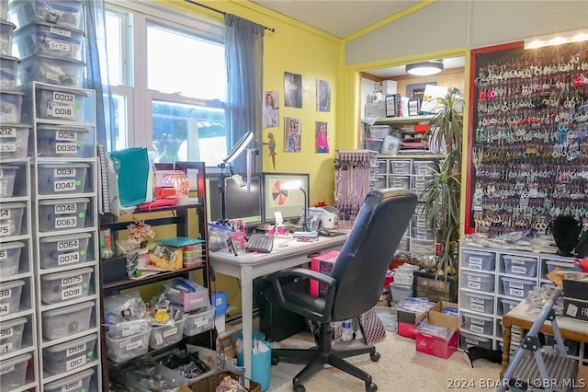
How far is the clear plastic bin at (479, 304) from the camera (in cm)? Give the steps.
Edges: (459, 299), (494, 305)
Real size ≈ 23.3 cm
Size in pixels = sqrt((494 - 459)^2 + (305 - 299)^2) = 36 px
Focal length ≈ 430 px
Distance = focal length * real size / size in pixels = 430 * 23.3 / 36 = 278.3 cm
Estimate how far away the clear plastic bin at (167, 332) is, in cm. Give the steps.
Edges: (150, 347), (184, 318)
Real size ≈ 21.9 cm
Size in pixels = sqrt((184 - 150)^2 + (347 - 318)^2) = 45 px
Distance = focal length * real size / size in pixels = 430 * 21.9 / 45 = 209.3 cm
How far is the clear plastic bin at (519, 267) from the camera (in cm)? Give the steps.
Edges: (502, 263), (537, 267)
Real size ≈ 21.7 cm
Size in pixels = sqrt((537 - 502)^2 + (267 - 263)^2) = 35 px
Distance = focal length * real size / size in pixels = 430 * 21.7 / 35 = 266.6 cm
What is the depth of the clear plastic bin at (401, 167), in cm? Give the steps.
Edges: (390, 167), (411, 167)
Real size ≈ 21.0 cm
Size in pixels = 411 - 390 = 21 px
Distance = focal length * real size / size in pixels = 430 * 21.0 / 21 = 430.0 cm
